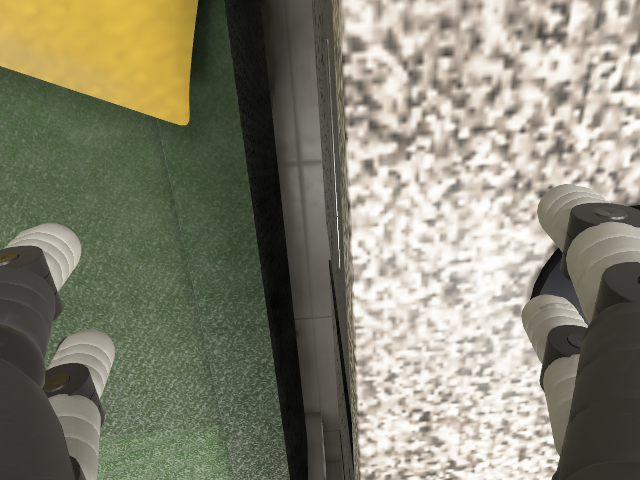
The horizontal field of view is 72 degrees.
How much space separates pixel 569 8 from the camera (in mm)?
206

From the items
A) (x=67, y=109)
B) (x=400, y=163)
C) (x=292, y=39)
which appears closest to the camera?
(x=400, y=163)

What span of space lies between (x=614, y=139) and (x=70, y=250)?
0.26 m

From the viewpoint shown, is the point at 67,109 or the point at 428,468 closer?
the point at 428,468

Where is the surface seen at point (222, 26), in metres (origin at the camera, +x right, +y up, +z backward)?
(-0.108, 0.237, -0.490)

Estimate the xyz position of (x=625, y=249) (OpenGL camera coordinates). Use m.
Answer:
(0.060, -0.002, -0.086)

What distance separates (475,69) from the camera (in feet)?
0.71

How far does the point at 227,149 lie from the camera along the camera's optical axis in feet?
1.79

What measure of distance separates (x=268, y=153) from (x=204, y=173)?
309 millimetres

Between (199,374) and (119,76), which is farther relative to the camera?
(199,374)

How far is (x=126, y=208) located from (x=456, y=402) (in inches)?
19.05

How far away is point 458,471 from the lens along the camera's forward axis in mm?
336

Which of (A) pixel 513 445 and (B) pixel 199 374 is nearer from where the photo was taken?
(A) pixel 513 445

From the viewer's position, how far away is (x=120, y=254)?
0.62 metres

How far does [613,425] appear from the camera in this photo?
50 mm

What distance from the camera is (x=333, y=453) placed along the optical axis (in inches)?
65.21

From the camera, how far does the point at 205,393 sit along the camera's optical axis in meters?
0.73

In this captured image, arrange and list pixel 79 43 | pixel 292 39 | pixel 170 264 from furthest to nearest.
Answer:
pixel 292 39 > pixel 170 264 > pixel 79 43

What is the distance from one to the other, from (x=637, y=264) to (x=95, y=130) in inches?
23.50

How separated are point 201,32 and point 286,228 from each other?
801 millimetres

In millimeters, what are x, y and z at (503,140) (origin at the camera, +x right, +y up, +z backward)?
(96, 52, -231)

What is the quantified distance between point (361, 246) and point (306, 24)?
950 millimetres

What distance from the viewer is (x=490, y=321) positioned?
10.98 inches
